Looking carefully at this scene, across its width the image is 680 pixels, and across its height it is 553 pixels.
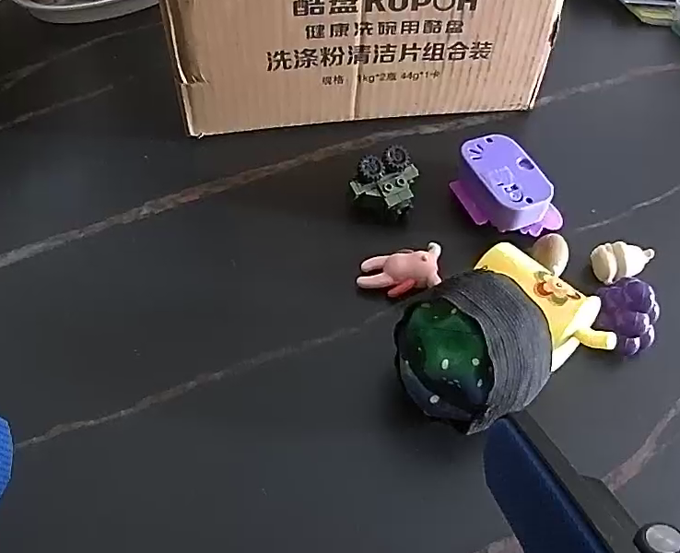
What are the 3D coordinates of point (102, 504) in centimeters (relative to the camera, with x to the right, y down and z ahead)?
(-9.6, 9.8, 21.1)

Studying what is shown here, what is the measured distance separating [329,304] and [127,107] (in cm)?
21.0

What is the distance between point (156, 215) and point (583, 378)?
0.24 metres

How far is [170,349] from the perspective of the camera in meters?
0.26

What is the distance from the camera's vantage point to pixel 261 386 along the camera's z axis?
9.81 inches

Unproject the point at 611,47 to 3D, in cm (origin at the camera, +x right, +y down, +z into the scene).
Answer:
(25.1, -19.7, 44.1)

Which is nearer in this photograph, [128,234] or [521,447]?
[521,447]

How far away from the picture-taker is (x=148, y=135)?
344 mm

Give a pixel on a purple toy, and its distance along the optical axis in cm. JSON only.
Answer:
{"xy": [505, 183], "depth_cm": 29.2}

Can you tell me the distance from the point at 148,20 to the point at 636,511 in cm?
49.2

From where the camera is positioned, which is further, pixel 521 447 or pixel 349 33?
pixel 349 33

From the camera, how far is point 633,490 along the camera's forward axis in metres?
0.23

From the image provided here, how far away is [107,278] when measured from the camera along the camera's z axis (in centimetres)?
27.9

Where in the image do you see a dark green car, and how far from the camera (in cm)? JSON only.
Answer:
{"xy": [383, 188], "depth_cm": 29.4}

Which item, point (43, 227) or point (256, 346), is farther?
point (43, 227)

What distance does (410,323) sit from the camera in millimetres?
221

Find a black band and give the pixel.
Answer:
(475, 357)

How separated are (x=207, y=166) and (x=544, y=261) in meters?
0.20

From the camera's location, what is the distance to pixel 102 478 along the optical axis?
218 millimetres

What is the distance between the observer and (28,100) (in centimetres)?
36.9

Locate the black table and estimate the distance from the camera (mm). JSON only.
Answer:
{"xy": [79, 347], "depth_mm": 254}
